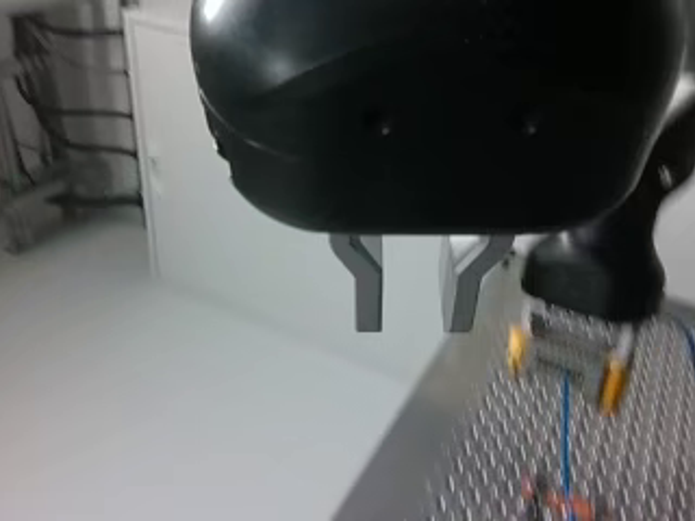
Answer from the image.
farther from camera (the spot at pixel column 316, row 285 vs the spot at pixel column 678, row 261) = The spot at pixel column 316, row 285.
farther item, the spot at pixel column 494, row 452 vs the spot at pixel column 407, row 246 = The spot at pixel column 407, row 246.
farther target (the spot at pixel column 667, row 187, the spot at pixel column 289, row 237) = The spot at pixel column 289, row 237.
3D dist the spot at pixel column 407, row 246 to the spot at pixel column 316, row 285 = 0.9 feet.
